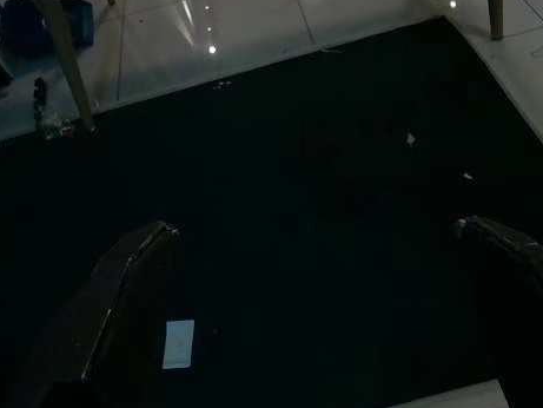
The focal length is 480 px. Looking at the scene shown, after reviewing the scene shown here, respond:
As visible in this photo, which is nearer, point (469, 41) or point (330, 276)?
point (330, 276)

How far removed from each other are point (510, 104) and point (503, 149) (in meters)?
0.13

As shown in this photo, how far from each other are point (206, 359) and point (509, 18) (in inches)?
41.55

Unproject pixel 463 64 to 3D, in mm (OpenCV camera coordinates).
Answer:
(450, -327, 1105)

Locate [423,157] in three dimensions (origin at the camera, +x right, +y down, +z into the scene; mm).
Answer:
(313, -96, 986)

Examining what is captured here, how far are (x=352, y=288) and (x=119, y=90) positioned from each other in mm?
858

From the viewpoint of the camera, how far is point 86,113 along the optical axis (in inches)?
47.86

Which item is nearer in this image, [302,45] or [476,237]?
[476,237]

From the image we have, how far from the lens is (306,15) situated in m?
1.33

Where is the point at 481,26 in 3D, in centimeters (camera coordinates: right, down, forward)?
(52.1, -44.0, 116.5)

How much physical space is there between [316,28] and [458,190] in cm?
63.0

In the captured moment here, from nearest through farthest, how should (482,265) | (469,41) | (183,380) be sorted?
(482,265) < (183,380) < (469,41)

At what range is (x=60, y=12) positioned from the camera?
40.56 inches

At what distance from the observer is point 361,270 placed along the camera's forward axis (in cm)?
88.3

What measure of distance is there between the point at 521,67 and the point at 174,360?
95.6 cm

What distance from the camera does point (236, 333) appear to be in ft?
2.86

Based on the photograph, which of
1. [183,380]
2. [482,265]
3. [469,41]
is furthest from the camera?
[469,41]

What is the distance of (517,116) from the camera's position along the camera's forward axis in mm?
994

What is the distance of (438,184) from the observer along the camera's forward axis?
94.3 centimetres

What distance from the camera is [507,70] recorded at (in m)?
1.07

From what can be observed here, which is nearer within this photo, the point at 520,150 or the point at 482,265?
the point at 482,265

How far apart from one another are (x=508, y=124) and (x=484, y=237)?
1013 mm

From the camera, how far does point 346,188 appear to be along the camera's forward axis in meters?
0.98
